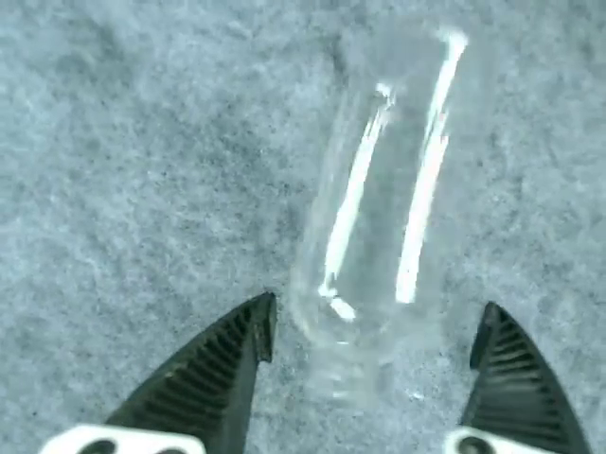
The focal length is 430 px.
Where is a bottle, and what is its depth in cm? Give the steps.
Pixel: (365, 278)
Endpoints: (345, 400), (420, 20)
Size in pixels = sqrt((420 - 345)**2 + (400 - 20)**2) = 387 px
Actual size ~ 14.1 cm
Depth = focal length * actual size / size in pixels = 430 * 14.1 / 387 = 15.7 cm
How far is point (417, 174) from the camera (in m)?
0.156
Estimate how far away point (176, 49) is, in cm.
14.9
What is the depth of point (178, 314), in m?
0.142
